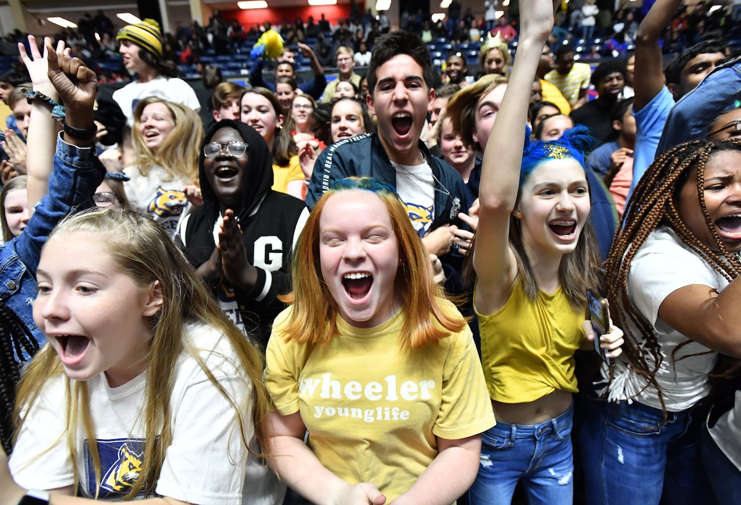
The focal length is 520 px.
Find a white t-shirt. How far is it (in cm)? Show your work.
Location: (647, 299)
Endpoints: (666, 408), (669, 229)
Size in the image = √((669 − 666)² + (408 − 229)²) = 179 px
Real size ≈ 38.3 cm
Depth = focal length × real size ÷ size in the image = 520 × 38.3 ÷ 179 = 111.3 cm
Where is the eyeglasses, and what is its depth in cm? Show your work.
Location: (229, 147)
Endpoints: (203, 150), (249, 146)
Size in the image = √((249 − 203)² + (150 − 146)²) = 46 px
Real size ≈ 12.7 cm
Depth = focal length × real size ÷ size in the image = 520 × 12.7 ÷ 46 = 143.6 cm
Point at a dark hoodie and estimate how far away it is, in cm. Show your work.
Location: (258, 235)
Endpoints: (237, 121), (262, 344)
Size in the image = √((262 − 237)² + (344 − 121)²) = 224 px
Real size ≈ 61.3 cm
Depth = focal length × real size ÷ size in the image = 520 × 61.3 ÷ 224 = 142.3 cm
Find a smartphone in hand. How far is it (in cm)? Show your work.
Location: (598, 320)
Endpoints: (593, 289), (608, 365)
Size in the image = √((608 − 593)² + (365 − 289)²) = 77 px
Real size ≈ 16.2 cm
Depth = focal length × real size ÷ size in the image = 520 × 16.2 ÷ 77 = 109.4 cm
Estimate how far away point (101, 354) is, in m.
0.916
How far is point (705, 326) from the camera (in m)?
0.949
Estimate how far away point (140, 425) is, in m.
0.976
